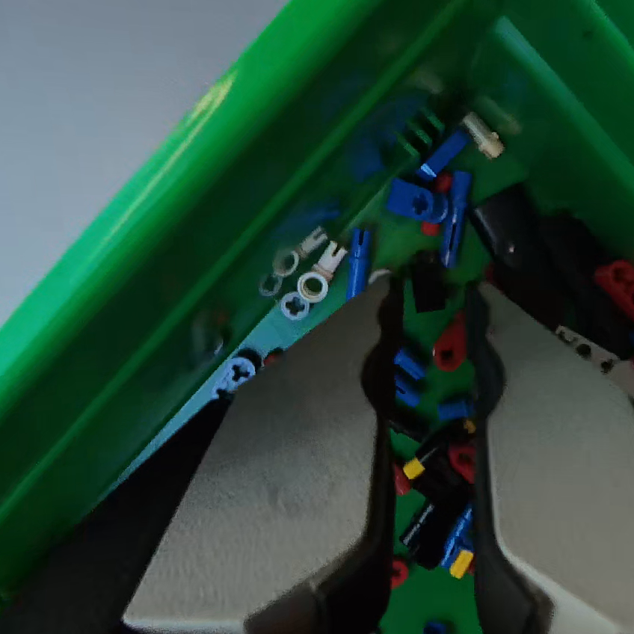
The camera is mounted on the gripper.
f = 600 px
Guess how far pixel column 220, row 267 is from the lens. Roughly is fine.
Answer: 0.09 m.
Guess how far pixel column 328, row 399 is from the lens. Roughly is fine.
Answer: 0.10 m.
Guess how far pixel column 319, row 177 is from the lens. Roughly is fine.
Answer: 0.09 m.
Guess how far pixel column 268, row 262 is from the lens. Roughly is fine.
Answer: 0.12 m.
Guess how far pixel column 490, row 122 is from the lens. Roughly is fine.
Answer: 0.14 m.
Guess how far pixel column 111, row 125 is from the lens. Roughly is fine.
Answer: 0.16 m.
